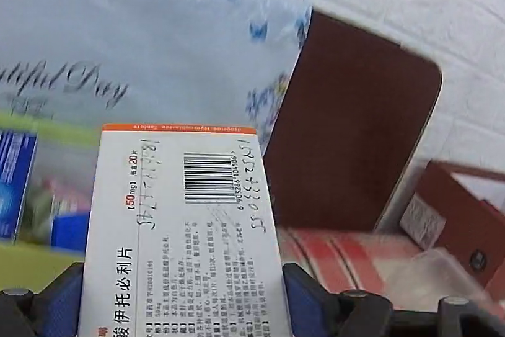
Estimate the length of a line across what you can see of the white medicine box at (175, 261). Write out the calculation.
Actual span: about 6.2 cm
Endpoints: (83, 261), (281, 262)
Apparent span = sqrt((281 - 83)^2 + (262 - 261)^2) = 198 px
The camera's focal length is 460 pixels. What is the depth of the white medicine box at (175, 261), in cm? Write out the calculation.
Depth = focal length * actual span / apparent span = 460 * 6.2 / 198 = 14.4 cm
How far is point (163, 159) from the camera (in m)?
0.172
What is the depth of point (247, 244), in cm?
14.6
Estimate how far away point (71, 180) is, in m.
0.413
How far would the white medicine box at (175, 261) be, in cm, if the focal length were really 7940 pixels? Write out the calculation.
Depth = focal length * actual span / apparent span = 7940 * 6.2 / 198 = 248.6 cm
